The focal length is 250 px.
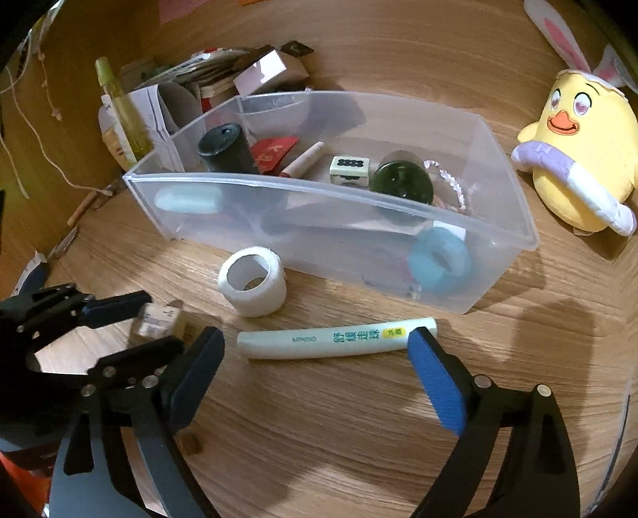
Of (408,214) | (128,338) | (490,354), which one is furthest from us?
(128,338)

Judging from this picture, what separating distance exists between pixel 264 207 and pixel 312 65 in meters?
0.281

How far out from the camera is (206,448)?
0.097 meters

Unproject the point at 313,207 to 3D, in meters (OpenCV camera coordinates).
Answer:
(-0.001, -0.024, 0.104)

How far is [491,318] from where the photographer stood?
0.404 ft

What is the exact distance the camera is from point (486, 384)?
0.061 m

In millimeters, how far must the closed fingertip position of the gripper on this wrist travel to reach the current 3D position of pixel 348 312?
24

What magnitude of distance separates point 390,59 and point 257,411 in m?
0.369

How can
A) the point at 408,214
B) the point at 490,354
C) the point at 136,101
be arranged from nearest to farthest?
1. the point at 408,214
2. the point at 490,354
3. the point at 136,101

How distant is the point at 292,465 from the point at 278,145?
0.263 m

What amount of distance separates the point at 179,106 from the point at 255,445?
0.334 meters

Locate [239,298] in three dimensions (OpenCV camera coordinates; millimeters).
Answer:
(-41, 19, 128)

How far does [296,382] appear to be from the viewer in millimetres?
120

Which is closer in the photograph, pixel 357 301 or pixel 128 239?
pixel 357 301

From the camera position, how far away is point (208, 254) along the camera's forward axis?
18.3 centimetres

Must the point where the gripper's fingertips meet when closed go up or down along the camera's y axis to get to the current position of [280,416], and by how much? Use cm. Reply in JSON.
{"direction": "down", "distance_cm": 4.2}

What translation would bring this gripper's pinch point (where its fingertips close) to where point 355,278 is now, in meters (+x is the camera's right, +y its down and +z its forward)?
(0.023, -0.028, 0.014)

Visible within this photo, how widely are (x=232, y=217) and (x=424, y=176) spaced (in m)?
0.115

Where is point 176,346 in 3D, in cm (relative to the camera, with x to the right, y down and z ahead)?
(-8.0, 4.8, 12.0)

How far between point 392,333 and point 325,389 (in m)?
0.045

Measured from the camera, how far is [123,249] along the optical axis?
20.5 centimetres

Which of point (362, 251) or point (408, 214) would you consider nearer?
point (408, 214)

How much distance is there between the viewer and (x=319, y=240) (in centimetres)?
12.4

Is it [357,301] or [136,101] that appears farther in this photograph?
[136,101]

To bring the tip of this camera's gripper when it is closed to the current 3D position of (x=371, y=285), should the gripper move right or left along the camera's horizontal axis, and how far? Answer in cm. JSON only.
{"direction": "right", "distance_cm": 3.3}

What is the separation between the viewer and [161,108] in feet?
0.646

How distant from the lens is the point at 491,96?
192 millimetres
